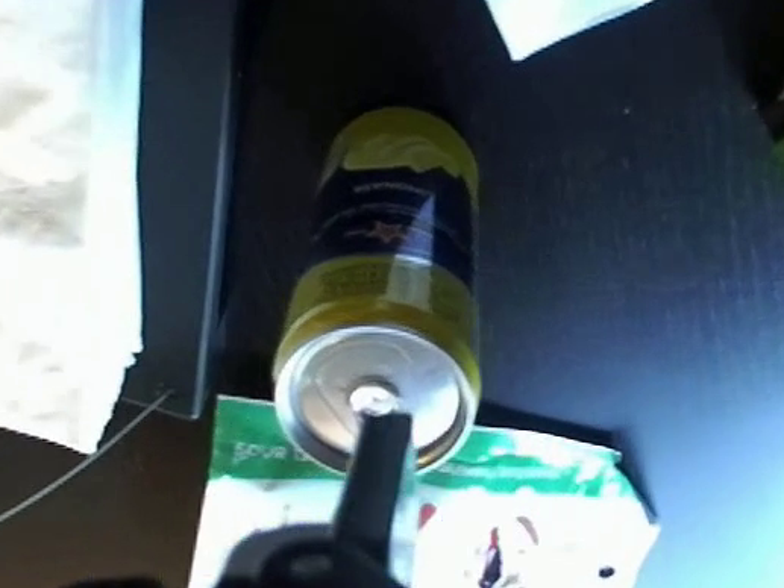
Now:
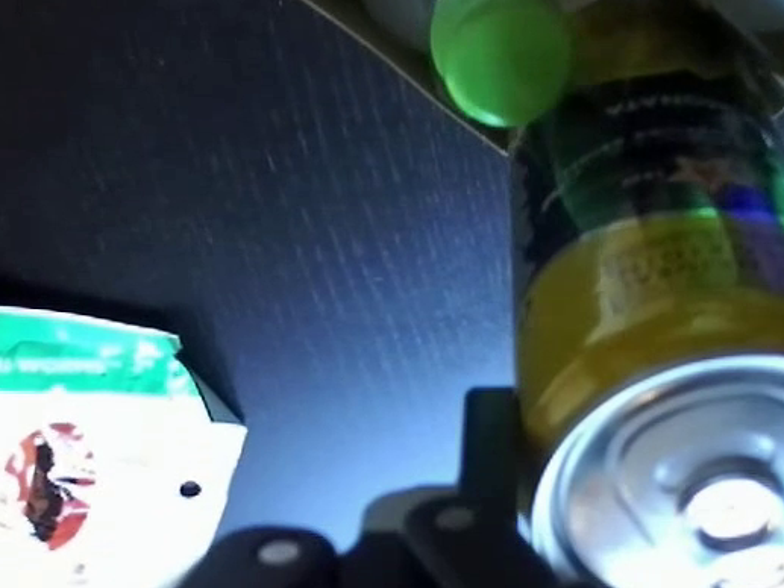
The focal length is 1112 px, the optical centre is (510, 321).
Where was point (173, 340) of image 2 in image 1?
[615, 454]
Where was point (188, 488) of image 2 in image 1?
[605, 571]
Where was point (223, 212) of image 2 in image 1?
[669, 357]
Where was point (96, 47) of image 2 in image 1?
[594, 237]
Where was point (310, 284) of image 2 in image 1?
[728, 412]
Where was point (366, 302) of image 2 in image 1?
[771, 427]
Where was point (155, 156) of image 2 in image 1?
[624, 315]
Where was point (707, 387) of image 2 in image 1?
out of view
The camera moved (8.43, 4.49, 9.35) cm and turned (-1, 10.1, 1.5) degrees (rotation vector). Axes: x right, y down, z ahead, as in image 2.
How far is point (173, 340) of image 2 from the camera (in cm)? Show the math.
Same point in image 1: (615, 454)
Lens distortion: small
With the camera's turn undone = (615, 454) rotated by (1, -10.1, -1.5) degrees = (422, 434)
Disparity in x = 422 − 173 = 249 px
Pixels from centre = 422 − 510 = -88 px
Depth = (focal length × move right − pixels from centre × move ahead) / disparity = (1112 × 8.43 − (-88) × 9.35) / 249 = (9374.16 − (-822.8)) / 249 = 10196.96 / 249 = 41.0 cm
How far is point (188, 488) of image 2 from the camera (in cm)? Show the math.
Same point in image 1: (605, 571)
Lens distortion: small
With the camera's turn undone = (605, 571) rotated by (1, -10.1, -1.5) degrees = (415, 551)
Disparity in x = 415 − 188 = 227 px
Pixels from centre = 415 − 510 = -95 px
Depth = (focal length × move right − pixels from centre × move ahead) / disparity = (1112 × 8.43 − (-95) × 9.35) / 227 = (9374.16 − (-888.25)) / 227 = 10262.41 / 227 = 45.2 cm
